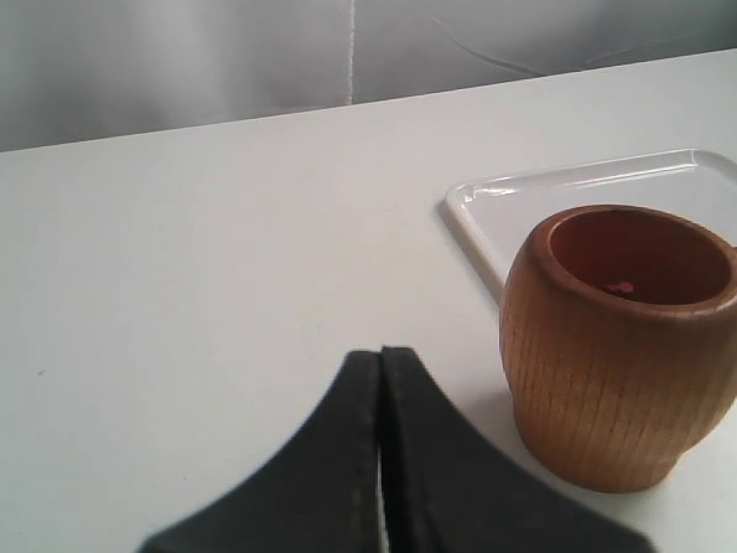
Not the pixel distance, the real one: how far is the point at (716, 322) from the point at (134, 78)?
A. 1.141 m
B. 0.587 m
-> B
Not the pixel distance, the real one: how far is the point at (133, 392) from the point at (253, 351)?
A. 0.052 m
B. 0.110 m
C. 0.076 m
-> C
Not the pixel distance, the real one: how far is the point at (699, 525) from the point at (562, 459)?
A. 0.014 m
B. 0.067 m
C. 0.144 m
D. 0.031 m
-> B
camera to the point at (562, 459) distance pls
A. 0.539 m
B. 0.284 m
C. 0.150 m
D. 0.079 m
-> B
Is it the point at (280, 151) or the point at (133, 392) that's closer to the camera?
A. the point at (133, 392)
B. the point at (280, 151)
-> A
Distance of the point at (716, 322) from the lens?
A. 1.040 m
B. 0.215 m
C. 0.473 m
D. 2.287 m
-> B
Tell me the distance from the viewpoint to the point at (134, 78).
A. 0.379 m
B. 0.623 m
-> B
how much further is the point at (253, 351) than the point at (699, 525) from the cam
A. 0.023 m
B. 0.049 m
C. 0.011 m
D. 0.103 m
-> D
